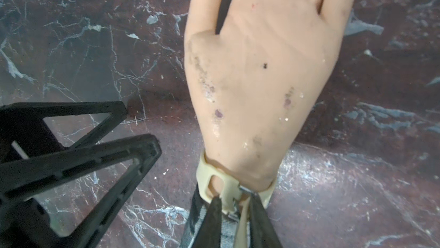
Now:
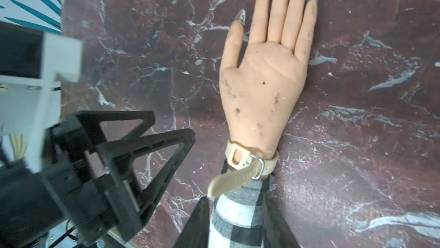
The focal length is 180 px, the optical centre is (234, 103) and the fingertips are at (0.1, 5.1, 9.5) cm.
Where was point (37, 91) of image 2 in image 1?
out of view
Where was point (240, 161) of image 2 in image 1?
[222, 193]
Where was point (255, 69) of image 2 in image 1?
[250, 39]
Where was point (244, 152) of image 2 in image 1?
[228, 181]
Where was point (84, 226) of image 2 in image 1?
out of view
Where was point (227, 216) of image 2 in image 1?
out of view
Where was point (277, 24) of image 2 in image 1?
out of view
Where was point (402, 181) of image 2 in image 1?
out of view
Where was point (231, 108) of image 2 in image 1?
[206, 109]
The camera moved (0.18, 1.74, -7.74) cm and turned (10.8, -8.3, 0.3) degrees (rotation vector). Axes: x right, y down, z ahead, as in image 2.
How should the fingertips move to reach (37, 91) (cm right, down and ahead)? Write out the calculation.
Same point in image 1: out of view, so can't triangulate
Depth by eye ≈ 12.4 cm
Right of the camera ≈ -13.7 cm
Down from the camera ≈ -0.7 cm
Offset = (right, down, depth) - fingertips = (-13.7, -0.7, 12.4) - (0.1, 5.1, 9.5) = (-13.8, -5.8, 2.9) cm
Is that point where the fingertips would close? no
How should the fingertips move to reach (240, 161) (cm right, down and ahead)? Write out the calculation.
Same point in image 1: (222, 193)
Lens distortion: small
With the camera's turn undone = (222, 193) rotated by (-10.8, 8.3, -0.3) degrees = (249, 241)
Disparity in y = 241 - 161 = 80 px
Pixels from centre = 241 - 103 = 138 px
Depth = (focal length · move down - pixels from centre · move ahead) / disparity = (180 · 1.74 - 138 · (-7.74)) / 80 = (313.2 - (-1068.12)) / 80 = 1381.32 / 80 = 17.3 cm
Right of the camera ≈ 0.6 cm
Down from the camera ≈ 5.2 cm
Offset = (right, down, depth) - fingertips = (0.6, 5.2, 17.3) - (0.1, 5.1, 9.5) = (0.5, 0.1, 7.8) cm
Is that point where the fingertips would close? no
